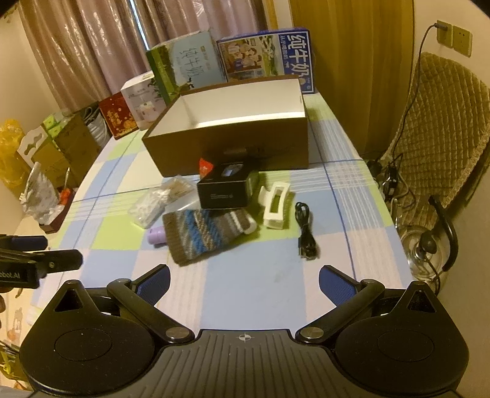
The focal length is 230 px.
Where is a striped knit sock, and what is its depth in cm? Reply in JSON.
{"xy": [194, 232], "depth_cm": 36.0}
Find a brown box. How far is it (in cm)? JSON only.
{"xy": [268, 108], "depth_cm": 59.8}
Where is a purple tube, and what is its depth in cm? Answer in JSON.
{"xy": [157, 237], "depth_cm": 37.9}
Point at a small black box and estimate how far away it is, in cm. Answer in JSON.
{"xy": [228, 187], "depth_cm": 34.2}
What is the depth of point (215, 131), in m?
0.408
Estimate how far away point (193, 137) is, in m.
0.422
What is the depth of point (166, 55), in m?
0.533
